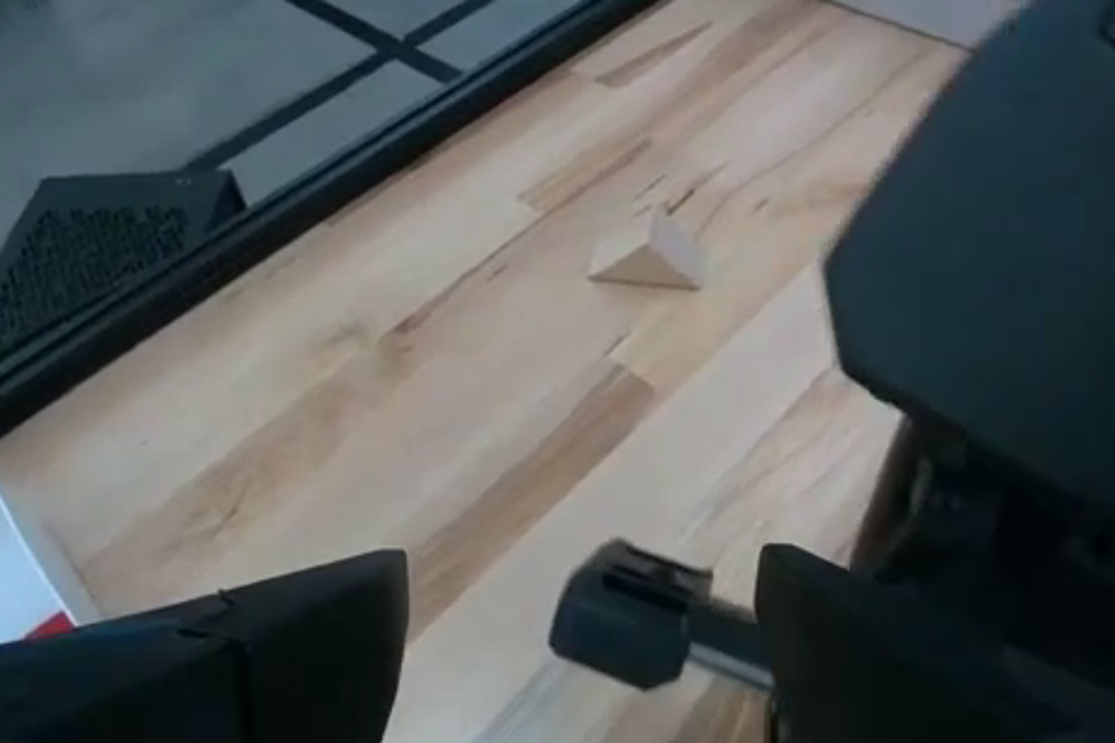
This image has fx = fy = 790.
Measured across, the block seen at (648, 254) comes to 5.1 cm.
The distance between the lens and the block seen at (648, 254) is 38.8 cm.
